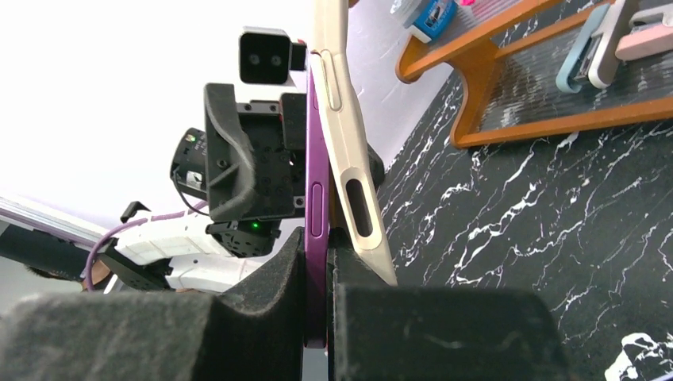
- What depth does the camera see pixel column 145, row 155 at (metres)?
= 0.714
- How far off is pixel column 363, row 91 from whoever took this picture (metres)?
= 0.741
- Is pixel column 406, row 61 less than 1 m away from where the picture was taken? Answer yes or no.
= yes
